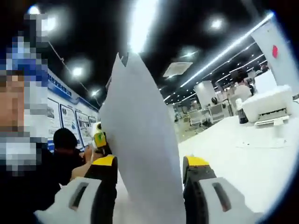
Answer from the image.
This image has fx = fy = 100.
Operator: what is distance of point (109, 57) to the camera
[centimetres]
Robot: 205.6 centimetres.
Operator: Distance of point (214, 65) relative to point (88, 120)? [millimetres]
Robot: 5858 millimetres.
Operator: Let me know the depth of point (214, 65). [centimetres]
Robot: 348.1 centimetres.
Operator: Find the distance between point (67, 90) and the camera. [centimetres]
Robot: 187.3 centimetres.
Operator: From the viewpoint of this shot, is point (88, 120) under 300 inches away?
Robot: Yes.
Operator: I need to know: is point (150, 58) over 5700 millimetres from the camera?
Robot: No.
